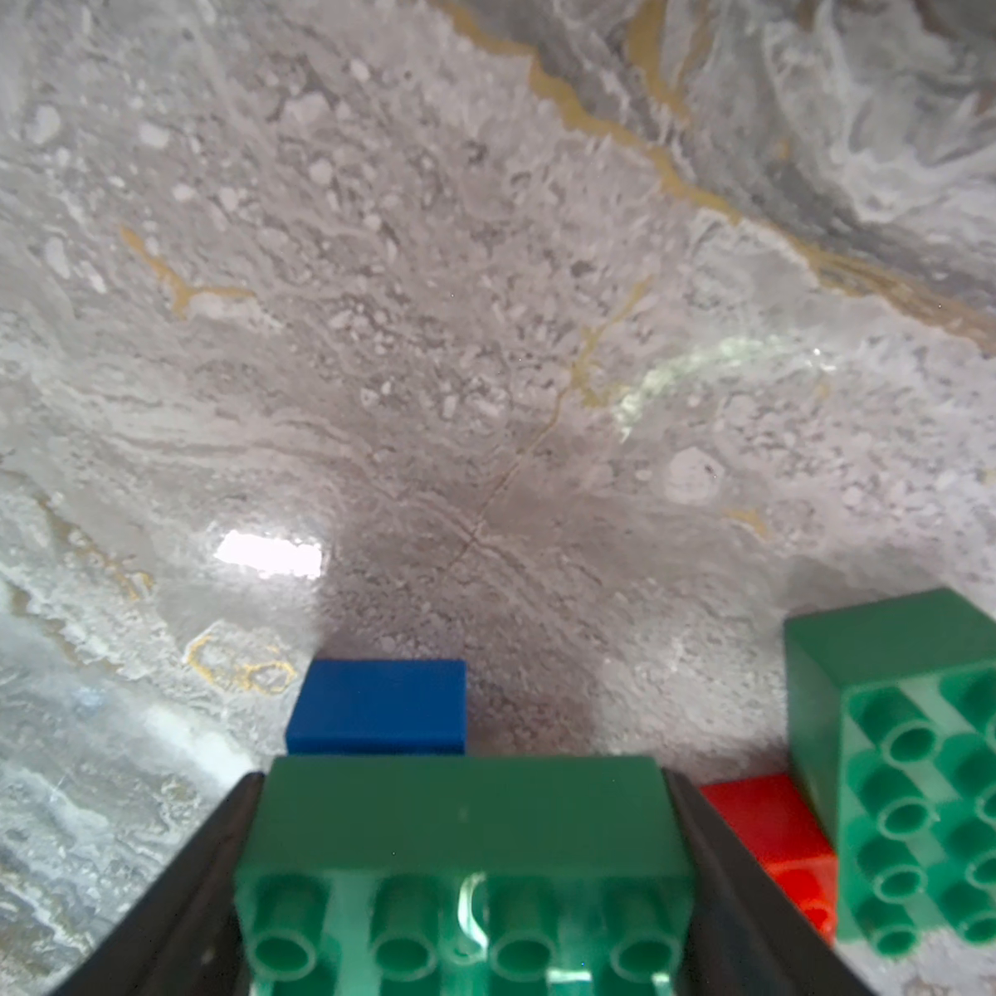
Operator: Is the small blue brick near [375, 707] in line with the gripper's direction of pointing to within 30 mm?
Robot: Yep
Operator: Would the fingertips end up beyond the small blue brick near [375, 707] if the gripper moved forward exactly 30 mm?
Robot: Yep
